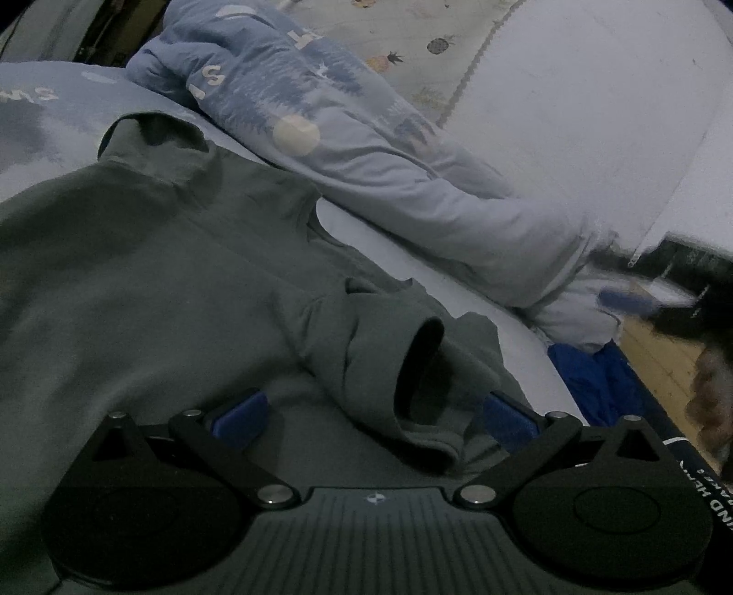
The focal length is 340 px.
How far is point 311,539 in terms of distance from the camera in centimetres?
4.7

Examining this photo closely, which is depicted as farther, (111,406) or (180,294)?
(180,294)

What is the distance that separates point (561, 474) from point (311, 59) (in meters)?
0.767

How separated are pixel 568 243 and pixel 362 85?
21.34 inches

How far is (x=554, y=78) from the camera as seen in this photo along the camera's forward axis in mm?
886

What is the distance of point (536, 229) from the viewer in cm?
59.4

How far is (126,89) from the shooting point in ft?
1.252

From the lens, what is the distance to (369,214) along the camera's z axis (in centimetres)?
49.2

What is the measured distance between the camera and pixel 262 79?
0.440 meters

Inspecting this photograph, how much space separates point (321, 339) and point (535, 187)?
43.24 inches

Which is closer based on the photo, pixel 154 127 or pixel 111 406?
pixel 111 406

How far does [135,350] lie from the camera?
112 mm

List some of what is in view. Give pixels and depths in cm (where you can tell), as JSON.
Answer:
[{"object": "pineapple-print curtain", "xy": [412, 46], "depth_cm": 89.6}, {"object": "crumpled blue duvet", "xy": [320, 114], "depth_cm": 46.9}, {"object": "white wall", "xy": [595, 92], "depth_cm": 87.2}, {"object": "pale blue bedsheet", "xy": [439, 274]}]

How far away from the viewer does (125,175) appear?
0.135 m

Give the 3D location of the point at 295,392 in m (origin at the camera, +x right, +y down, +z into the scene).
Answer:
(-0.037, 0.041, 0.156)

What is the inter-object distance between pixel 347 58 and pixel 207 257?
0.668 metres

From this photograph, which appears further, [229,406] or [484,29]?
[484,29]

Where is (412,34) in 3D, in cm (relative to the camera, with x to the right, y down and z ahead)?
(13.3, -90.6, 88.0)
